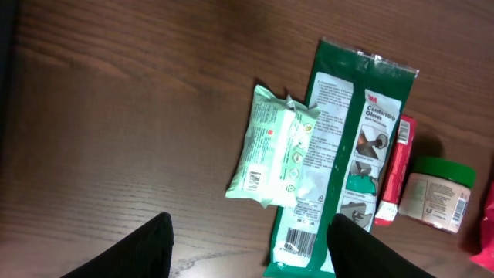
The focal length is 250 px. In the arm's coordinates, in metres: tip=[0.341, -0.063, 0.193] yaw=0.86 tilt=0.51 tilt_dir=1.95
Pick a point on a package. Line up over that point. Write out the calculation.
Package: pixel (282, 123)
Spot straight below the gripper: (204, 166)
Offset right in the image ≈ 0.082 m
Offset up in the image ≈ 0.051 m
Image right, in the arm's axes = (cos(yaw), sin(yaw)) = (cos(0.86), sin(0.86)) = (0.652, 0.758)
Image up, in the arm's axes = (-sin(yaw), cos(yaw)) = (-0.758, 0.652)
Move = offset right × image right + offset up × image up = 0.082 × (0.652, 0.758) + 0.051 × (-0.758, 0.652) = (0.015, 0.095) m
New position = tip + move = (0.341, -0.063) + (0.015, 0.095) = (0.356, 0.032) m
Length of the move = √(0.015² + 0.095²) = 0.096 m
Lined up already (within 0.02 m)? 0.096 ≥ 0.02, so no
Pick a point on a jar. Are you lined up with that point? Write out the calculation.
Jar: pixel (441, 180)
Spot straight below the gripper: (204, 166)
Offset right in the image ≈ 0.281 m
Offset up in the image ≈ -0.014 m
Image right, in the arm's axes = (cos(yaw), sin(yaw)) = (cos(0.86), sin(0.86)) = (0.652, 0.758)
Image up, in the arm's axes = (-sin(yaw), cos(yaw)) = (-0.758, 0.652)
Move = offset right × image right + offset up × image up = 0.281 × (0.652, 0.758) + (-0.014) × (-0.758, 0.652) = (0.194, 0.204) m
New position = tip + move = (0.341, -0.063) + (0.194, 0.204) = (0.535, 0.141) m
Length of the move = √(0.194² + 0.204²) = 0.282 m
Lined up (within 0.02 m)? 0.282 ≥ 0.02, so no
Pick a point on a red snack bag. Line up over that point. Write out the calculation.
Red snack bag: pixel (400, 155)
Spot straight below the gripper: (204, 166)
Offset right in the image ≈ 0.263 m
Offset up in the image ≈ 0.013 m
Image right, in the arm's axes = (cos(yaw), sin(yaw)) = (cos(0.86), sin(0.86)) = (0.652, 0.758)
Image up, in the arm's axes = (-sin(yaw), cos(yaw)) = (-0.758, 0.652)
Move = offset right × image right + offset up × image up = 0.263 × (0.652, 0.758) + 0.013 × (-0.758, 0.652) = (0.162, 0.208) m
New position = tip + move = (0.341, -0.063) + (0.162, 0.208) = (0.503, 0.145) m
Length of the move = √(0.162² + 0.208²) = 0.264 m
Lined up already (within 0.02 m)? 0.264 ≥ 0.02, so no
